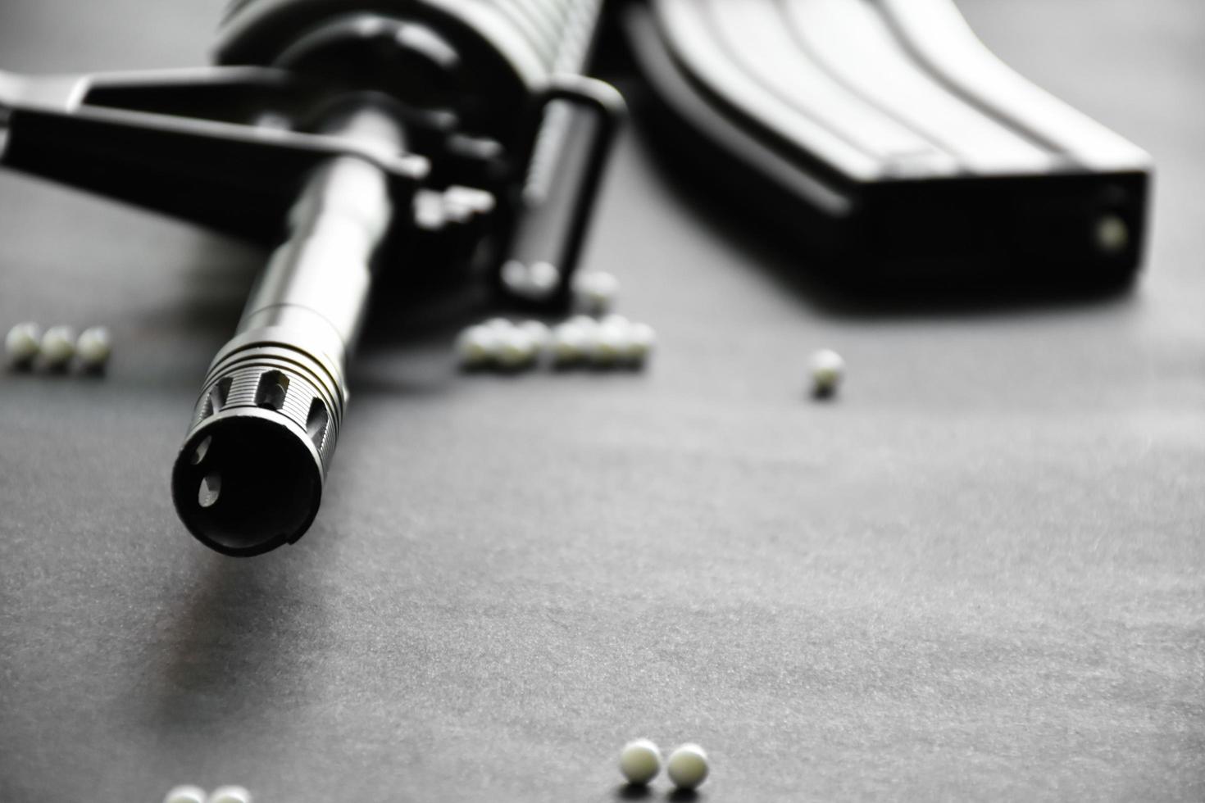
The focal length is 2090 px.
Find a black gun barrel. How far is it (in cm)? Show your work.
Location: (287, 362)
Opposite edges: (222, 551), (377, 110)
Span in pixels = sqrt((377 - 222)^2 + (551 - 110)^2) = 467 px
True span: about 7.5 cm
Distance = focal length * true span / span in pixels = 2090 * 7.5 / 467 = 33.6 cm
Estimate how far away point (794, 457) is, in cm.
42.9
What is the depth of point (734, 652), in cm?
35.6
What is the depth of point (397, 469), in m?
0.412
